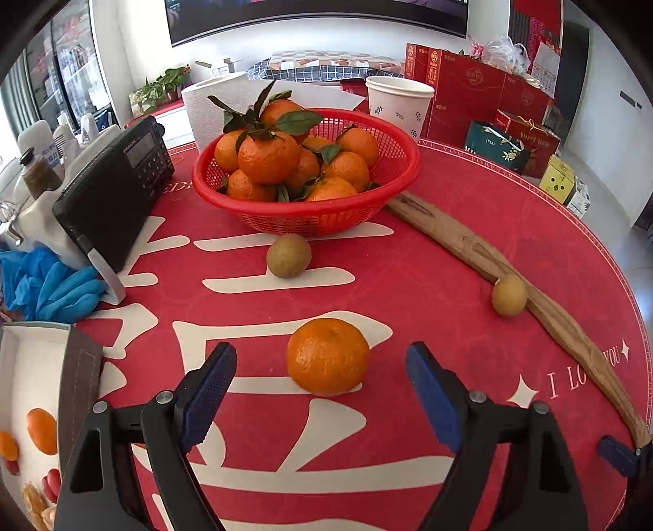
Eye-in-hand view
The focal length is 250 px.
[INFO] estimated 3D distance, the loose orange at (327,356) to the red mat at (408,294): 3 inches
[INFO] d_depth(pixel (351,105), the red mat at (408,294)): 4 inches
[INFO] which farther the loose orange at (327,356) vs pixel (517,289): Pixel (517,289)
